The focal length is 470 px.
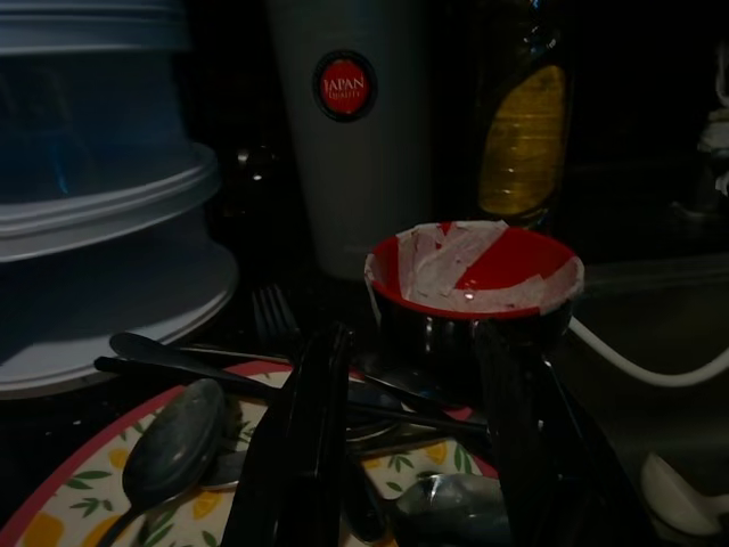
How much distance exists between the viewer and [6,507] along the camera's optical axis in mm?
222

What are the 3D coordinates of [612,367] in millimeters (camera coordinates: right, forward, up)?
(232, 442, -94)

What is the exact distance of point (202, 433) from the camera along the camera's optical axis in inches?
8.49

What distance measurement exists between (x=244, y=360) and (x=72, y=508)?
0.363 feet

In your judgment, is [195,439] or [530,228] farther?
[530,228]

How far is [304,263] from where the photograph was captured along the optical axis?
0.45 m

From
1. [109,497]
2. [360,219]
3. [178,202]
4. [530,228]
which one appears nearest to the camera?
[109,497]

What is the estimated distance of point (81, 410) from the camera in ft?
0.92

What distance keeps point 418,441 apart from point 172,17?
11.63 inches

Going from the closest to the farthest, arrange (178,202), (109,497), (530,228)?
(109,497)
(178,202)
(530,228)

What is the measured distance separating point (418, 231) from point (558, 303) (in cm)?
12.3

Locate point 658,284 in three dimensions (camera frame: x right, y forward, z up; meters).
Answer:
(0.275, 0.440, -0.015)

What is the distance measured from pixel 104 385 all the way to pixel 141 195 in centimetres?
12.6

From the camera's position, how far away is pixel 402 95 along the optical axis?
0.34m

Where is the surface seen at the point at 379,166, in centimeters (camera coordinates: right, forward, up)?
(0.8, 35.9, 7.9)

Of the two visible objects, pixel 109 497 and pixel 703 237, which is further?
pixel 703 237

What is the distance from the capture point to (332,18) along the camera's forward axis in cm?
31.1

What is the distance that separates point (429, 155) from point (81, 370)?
0.979 feet

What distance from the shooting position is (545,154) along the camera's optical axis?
433 millimetres

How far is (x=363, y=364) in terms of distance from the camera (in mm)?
261

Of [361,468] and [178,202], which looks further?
[178,202]

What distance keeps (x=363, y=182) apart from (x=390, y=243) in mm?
75

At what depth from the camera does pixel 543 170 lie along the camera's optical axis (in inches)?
17.28
